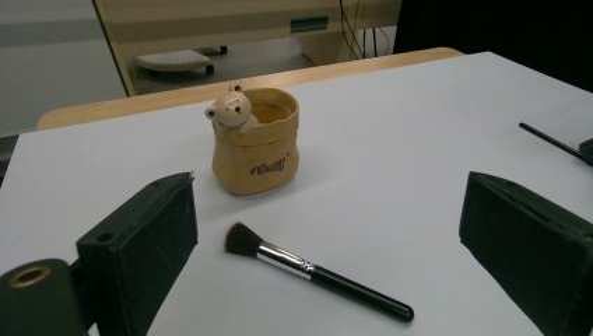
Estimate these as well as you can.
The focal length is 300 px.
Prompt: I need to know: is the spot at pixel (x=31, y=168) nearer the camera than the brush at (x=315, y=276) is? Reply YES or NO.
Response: NO

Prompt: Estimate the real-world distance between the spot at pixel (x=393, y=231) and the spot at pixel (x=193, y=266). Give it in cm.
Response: They're about 16.7 cm apart.

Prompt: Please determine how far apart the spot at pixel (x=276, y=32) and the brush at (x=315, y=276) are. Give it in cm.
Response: Straight line: 150.6 cm.

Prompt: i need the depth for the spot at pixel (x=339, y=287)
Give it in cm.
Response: Close to 21.4 cm.

